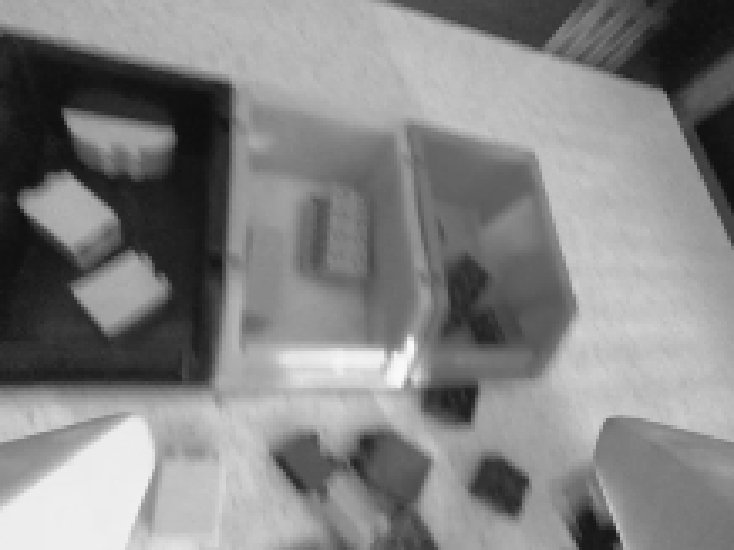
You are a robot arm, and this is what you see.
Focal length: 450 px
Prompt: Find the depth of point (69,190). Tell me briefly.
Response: Its depth is about 256 millimeters.

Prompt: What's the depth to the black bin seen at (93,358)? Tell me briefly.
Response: About 226 millimeters.

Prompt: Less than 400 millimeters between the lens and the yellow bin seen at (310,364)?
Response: Yes.

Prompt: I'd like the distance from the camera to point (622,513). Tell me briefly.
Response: Maybe 85 millimeters.

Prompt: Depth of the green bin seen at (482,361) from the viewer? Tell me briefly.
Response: I'd say 314 millimeters.

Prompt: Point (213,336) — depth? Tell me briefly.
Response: It's about 234 millimeters away.

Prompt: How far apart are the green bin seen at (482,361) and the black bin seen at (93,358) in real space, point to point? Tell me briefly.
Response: Best guess: 238 millimeters.

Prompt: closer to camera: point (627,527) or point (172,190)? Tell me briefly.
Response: Closer: point (627,527)

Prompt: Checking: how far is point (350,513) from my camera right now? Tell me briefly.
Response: It's about 255 millimeters away.

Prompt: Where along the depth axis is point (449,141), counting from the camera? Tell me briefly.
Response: It's roughly 332 millimeters from the lens.

